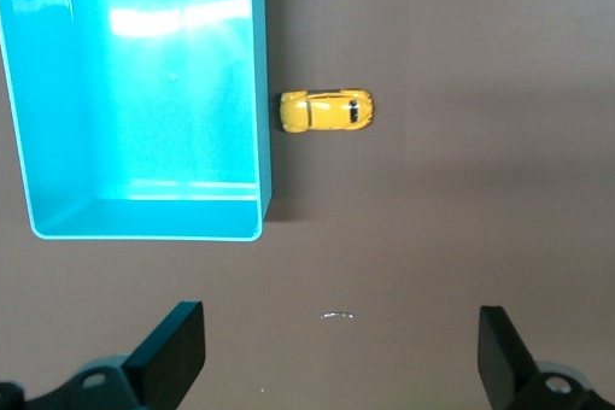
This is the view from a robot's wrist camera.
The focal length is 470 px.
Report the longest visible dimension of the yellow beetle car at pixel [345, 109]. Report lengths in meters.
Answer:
Maybe 0.107m.
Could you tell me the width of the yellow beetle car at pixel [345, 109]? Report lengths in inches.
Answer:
1.7in
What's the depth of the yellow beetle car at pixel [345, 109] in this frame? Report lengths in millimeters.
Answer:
Close to 533mm.
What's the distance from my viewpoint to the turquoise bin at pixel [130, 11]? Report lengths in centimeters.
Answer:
53.0cm or so.
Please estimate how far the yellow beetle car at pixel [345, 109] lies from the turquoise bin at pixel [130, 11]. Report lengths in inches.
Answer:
About 10.6in, straight-line.
